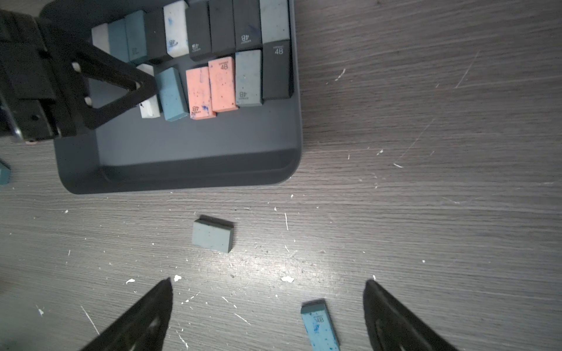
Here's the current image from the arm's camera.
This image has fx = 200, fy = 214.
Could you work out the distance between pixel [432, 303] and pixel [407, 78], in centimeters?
Close to 17.9 cm.
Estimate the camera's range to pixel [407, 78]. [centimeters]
Close to 16.1 cm.
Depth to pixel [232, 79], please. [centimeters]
Maybe 18.8 cm.
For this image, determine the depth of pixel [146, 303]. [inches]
3.1 in from the camera.
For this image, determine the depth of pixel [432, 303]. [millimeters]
Somewhere near 169 mm.
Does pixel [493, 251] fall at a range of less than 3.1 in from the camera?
nope
